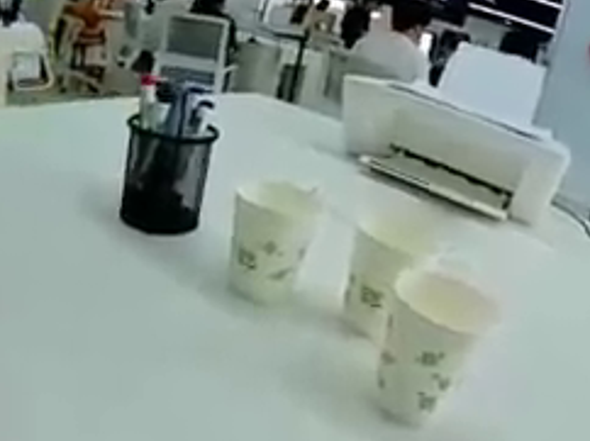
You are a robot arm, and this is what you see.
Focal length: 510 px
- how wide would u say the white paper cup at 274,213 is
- The white paper cup at 274,213 has a width of 5.8 centimeters.
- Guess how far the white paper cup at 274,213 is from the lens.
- In this image, the depth of the white paper cup at 274,213 is roughly 37.4 centimeters.
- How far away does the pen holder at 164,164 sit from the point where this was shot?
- Along the camera's viewing axis, the pen holder at 164,164 is 45.1 centimeters out.
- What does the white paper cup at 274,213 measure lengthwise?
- The object referred to as the white paper cup at 274,213 is roughly 10.4 centimeters long.
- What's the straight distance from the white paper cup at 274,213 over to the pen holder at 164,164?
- The direct distance between the white paper cup at 274,213 and the pen holder at 164,164 works out to 13.8 centimeters.
